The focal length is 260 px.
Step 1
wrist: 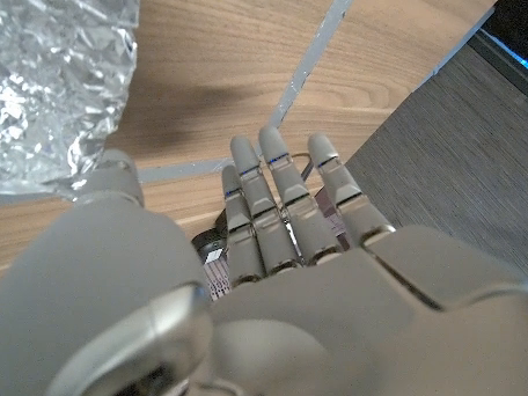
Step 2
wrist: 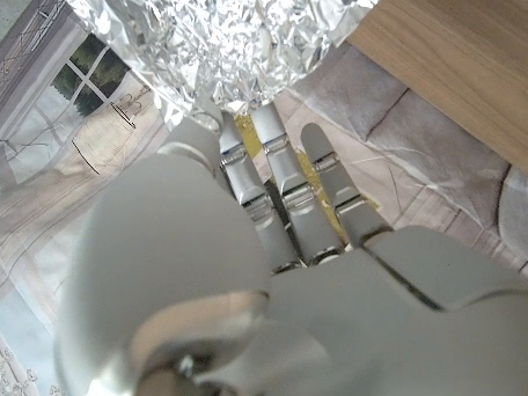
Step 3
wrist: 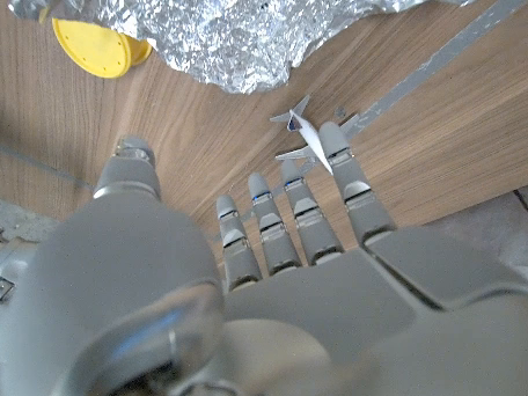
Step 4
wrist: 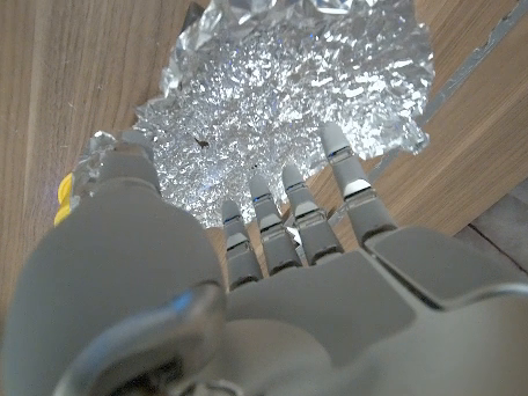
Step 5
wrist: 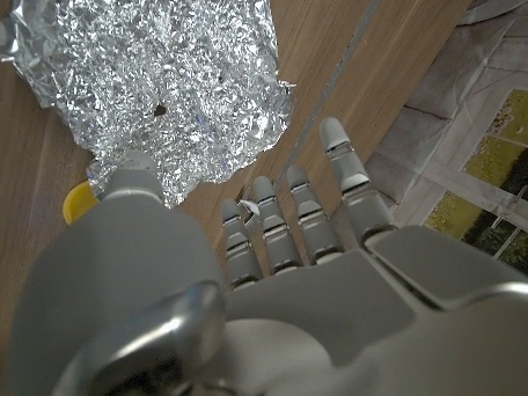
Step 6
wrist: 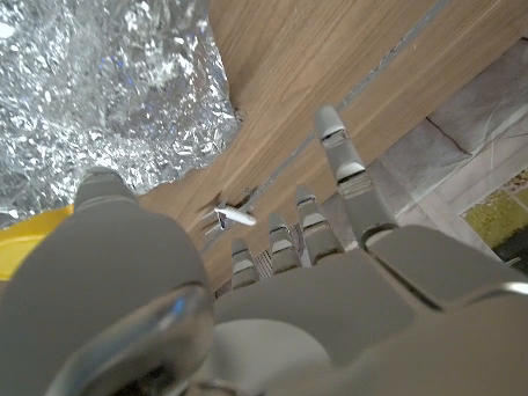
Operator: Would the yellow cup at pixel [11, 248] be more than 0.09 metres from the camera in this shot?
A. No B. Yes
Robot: B
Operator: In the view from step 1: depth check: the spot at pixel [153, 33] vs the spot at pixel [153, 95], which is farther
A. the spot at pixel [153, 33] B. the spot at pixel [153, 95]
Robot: B
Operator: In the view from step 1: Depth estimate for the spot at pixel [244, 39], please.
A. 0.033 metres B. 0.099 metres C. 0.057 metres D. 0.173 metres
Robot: D
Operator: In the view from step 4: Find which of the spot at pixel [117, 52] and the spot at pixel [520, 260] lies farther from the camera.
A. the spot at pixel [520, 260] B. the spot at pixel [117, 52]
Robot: A
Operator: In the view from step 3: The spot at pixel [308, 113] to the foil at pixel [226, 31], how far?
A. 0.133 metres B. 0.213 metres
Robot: A
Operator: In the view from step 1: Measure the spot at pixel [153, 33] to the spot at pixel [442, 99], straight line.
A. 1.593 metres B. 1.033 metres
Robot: A
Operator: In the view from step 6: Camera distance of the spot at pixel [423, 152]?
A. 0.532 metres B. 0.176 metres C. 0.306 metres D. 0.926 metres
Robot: A
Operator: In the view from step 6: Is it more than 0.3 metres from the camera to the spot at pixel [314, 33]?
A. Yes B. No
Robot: B
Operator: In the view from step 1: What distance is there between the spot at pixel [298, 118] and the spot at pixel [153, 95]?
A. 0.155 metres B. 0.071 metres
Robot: A
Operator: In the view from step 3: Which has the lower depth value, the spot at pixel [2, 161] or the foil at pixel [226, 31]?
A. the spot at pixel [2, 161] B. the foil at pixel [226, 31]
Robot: B
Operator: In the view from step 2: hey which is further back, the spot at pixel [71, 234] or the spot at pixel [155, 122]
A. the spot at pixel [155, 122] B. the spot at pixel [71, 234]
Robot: A
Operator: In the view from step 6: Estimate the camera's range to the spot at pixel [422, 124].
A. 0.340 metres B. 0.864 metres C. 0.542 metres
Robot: C
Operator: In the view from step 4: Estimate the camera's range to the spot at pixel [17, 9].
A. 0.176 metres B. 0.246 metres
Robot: A
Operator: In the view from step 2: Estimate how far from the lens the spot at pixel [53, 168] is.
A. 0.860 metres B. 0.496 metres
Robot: B
